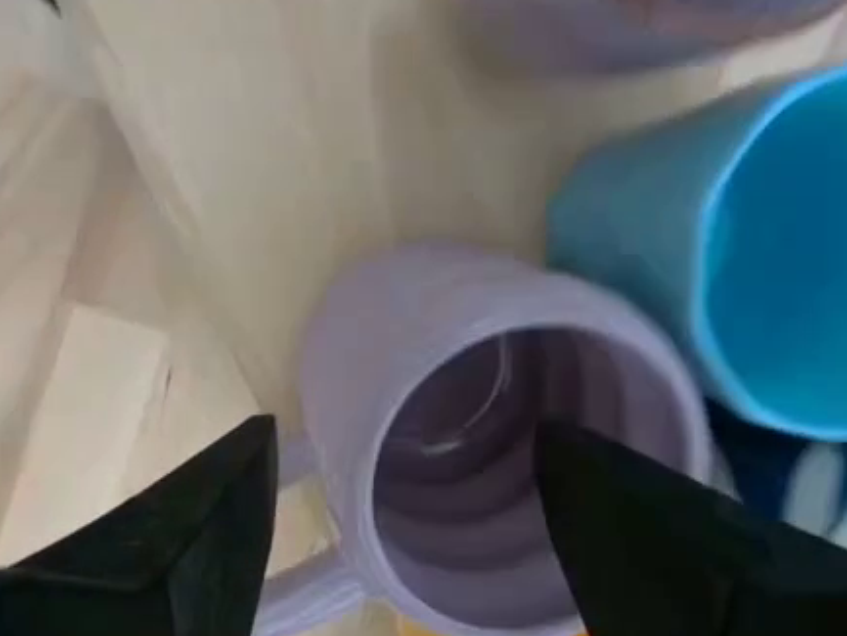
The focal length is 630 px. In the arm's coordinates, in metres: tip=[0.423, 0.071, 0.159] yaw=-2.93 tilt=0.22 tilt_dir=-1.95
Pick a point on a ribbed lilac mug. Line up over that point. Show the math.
Ribbed lilac mug: pixel (464, 343)
Where the gripper would land: (381, 386)
Gap right in the picture ≈ 0.018 m
Gap up in the picture ≈ 0.011 m
Picture right, in the arm's axes = (cos(yaw), sin(yaw)) = (cos(-2.93), sin(-2.93)) = (-0.978, -0.210)
Picture up, in the arm's axes = (-sin(yaw), cos(yaw)) = (0.210, -0.978)
Move = gap right * picture right + gap up * picture up = 0.018 * (-0.978, -0.210) + 0.011 * (0.210, -0.978) = (-0.015, -0.015) m
New position = tip + move = (0.423, 0.071) + (-0.015, -0.015) = (0.408, 0.056) m
Length of the move = sqrt((-0.015)^2 + (-0.015)^2) = 0.021 m
Lined up before moving (within 0.02 m)? 0.021 >= 0.02, so no
